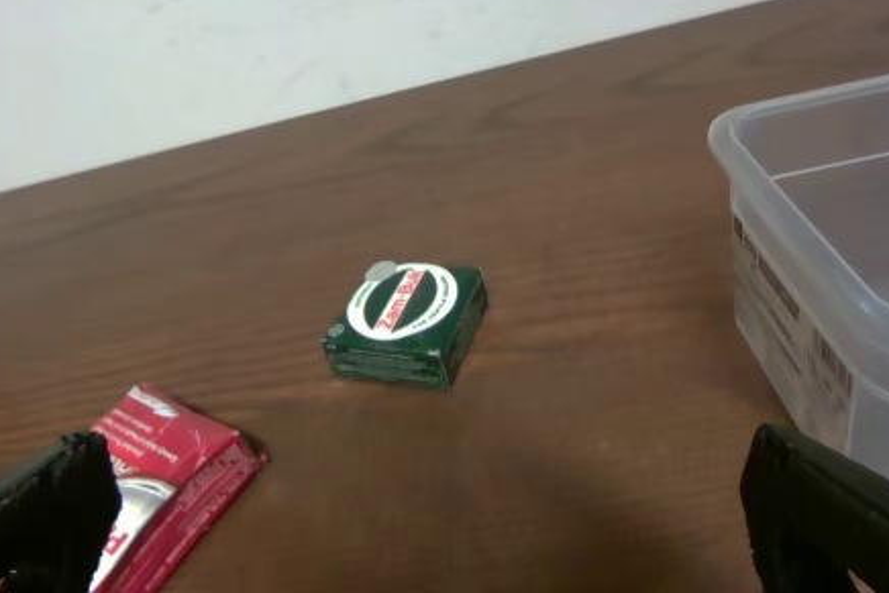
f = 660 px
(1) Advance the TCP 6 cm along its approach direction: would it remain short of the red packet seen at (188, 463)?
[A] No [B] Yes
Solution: B
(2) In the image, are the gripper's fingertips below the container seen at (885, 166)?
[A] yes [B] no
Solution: A
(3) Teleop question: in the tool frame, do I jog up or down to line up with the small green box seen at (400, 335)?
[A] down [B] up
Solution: A
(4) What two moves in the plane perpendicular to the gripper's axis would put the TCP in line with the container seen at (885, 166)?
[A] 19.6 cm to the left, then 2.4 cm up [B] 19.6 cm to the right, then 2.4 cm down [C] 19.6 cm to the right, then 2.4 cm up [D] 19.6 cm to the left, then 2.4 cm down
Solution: B
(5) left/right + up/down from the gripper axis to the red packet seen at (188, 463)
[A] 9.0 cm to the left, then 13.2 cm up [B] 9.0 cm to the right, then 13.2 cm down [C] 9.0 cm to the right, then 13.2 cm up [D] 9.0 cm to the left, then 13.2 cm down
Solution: D
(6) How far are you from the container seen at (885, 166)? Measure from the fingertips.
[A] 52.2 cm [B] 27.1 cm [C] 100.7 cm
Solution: B
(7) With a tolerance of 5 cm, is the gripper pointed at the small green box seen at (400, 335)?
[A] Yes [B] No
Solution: B
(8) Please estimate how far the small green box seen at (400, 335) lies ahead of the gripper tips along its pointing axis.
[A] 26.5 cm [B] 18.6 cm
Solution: B
